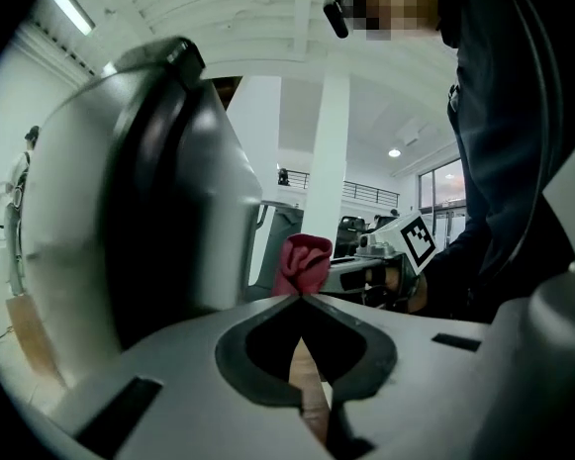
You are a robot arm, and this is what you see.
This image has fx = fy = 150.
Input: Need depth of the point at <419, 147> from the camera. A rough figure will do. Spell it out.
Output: four hundred seventeen centimetres
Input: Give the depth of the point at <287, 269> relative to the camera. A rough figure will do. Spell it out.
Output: sixteen centimetres
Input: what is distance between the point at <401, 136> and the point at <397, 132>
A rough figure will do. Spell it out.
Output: twenty-six centimetres
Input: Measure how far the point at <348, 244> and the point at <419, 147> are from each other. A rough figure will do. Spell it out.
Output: six hundred two centimetres
